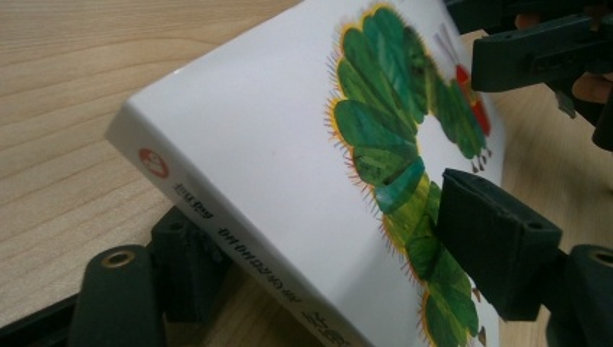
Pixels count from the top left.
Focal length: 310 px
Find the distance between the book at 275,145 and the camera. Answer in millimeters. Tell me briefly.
Relative to the camera, the book at 275,145 sits at a depth of 64 millimetres.
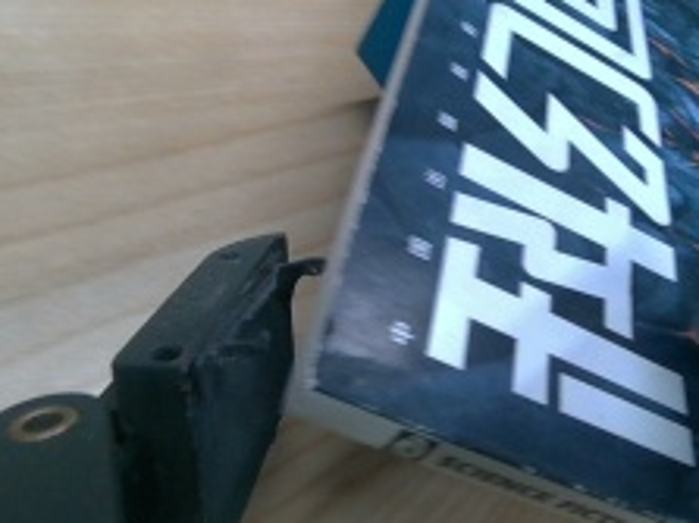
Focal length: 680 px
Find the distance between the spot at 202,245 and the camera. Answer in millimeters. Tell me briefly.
Relative to the camera, the spot at 202,245 sits at a depth of 137 millimetres.
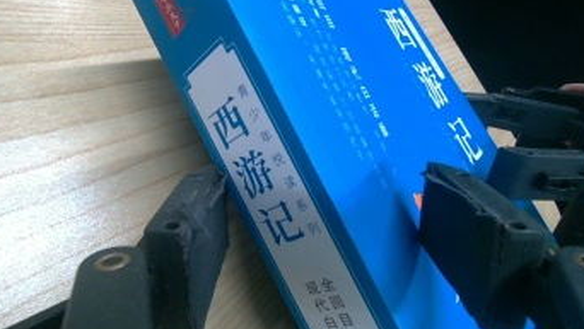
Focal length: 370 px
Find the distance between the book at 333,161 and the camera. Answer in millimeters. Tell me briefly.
Relative to the camera, the book at 333,161 sits at a depth of 83 millimetres.
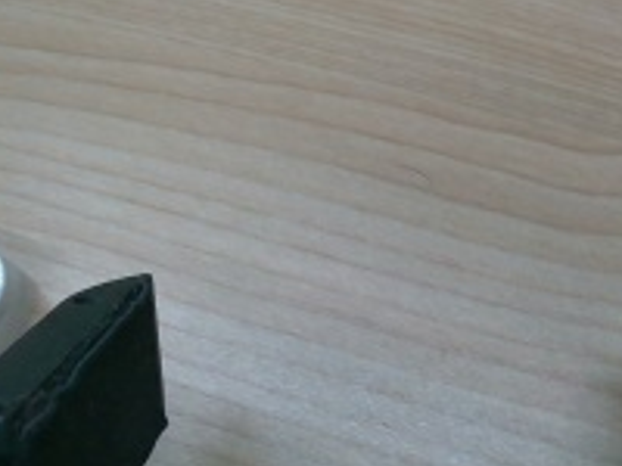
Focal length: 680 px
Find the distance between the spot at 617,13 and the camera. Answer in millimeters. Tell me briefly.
Relative to the camera, the spot at 617,13 sits at a depth of 151 millimetres.
